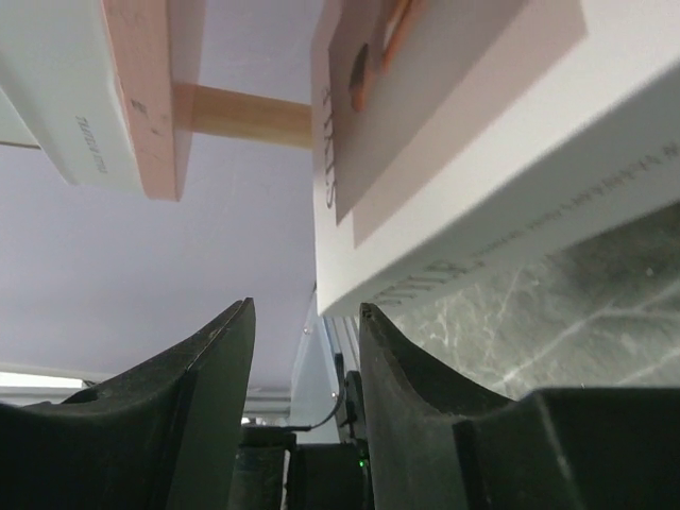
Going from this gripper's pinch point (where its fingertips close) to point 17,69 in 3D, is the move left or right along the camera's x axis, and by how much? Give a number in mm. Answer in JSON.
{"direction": "left", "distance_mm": 88}

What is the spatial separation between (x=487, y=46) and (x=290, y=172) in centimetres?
46.2

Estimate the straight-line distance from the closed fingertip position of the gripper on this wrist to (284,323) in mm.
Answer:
559

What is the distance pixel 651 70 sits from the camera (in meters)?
0.06

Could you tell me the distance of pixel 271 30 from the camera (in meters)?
0.45

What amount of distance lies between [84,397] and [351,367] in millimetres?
430

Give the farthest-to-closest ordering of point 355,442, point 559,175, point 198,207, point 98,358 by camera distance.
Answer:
point 98,358 > point 198,207 > point 355,442 > point 559,175

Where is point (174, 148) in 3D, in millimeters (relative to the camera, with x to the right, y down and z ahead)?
(-63, -41, 173)

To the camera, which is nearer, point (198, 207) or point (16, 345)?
point (198, 207)

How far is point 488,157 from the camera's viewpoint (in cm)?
9.7

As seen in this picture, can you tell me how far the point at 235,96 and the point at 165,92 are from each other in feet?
0.54

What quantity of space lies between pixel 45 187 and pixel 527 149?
0.58 metres

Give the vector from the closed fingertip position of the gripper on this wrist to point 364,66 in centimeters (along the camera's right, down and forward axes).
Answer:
(2.1, -8.8, 2.1)

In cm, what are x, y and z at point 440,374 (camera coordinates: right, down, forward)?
(1.9, 2.2, 8.7)

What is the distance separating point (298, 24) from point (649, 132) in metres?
0.44

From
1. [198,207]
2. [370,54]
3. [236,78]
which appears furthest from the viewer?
[198,207]

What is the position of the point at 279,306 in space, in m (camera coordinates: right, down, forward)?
(-0.089, 0.076, 0.676)

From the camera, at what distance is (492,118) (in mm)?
97

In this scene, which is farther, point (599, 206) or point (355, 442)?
point (355, 442)

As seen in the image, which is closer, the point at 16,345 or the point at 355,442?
the point at 355,442

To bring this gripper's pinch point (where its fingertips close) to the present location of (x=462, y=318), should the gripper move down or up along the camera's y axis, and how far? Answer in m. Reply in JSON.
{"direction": "down", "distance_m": 0.023}

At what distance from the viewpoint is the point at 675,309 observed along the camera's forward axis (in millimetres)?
170

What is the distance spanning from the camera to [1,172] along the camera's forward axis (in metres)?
0.50

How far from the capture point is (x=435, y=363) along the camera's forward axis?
93 mm

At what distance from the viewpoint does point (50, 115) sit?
0.16 metres

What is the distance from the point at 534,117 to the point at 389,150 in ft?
0.21

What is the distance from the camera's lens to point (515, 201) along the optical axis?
0.10m
